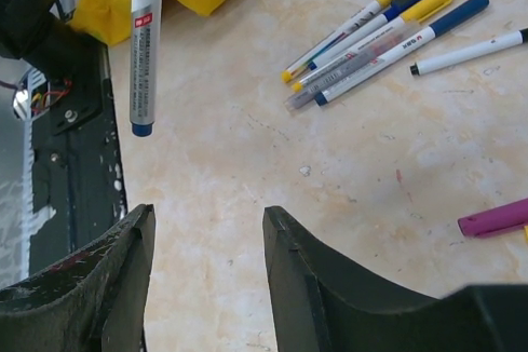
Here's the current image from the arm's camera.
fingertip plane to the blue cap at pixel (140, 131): 42 mm.
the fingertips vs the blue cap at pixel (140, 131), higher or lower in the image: Lower.
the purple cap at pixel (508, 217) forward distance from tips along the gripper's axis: 47 mm.
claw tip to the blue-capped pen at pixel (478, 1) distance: 280 mm.
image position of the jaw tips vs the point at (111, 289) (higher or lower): Higher.
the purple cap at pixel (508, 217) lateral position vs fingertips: Right: 169 mm.
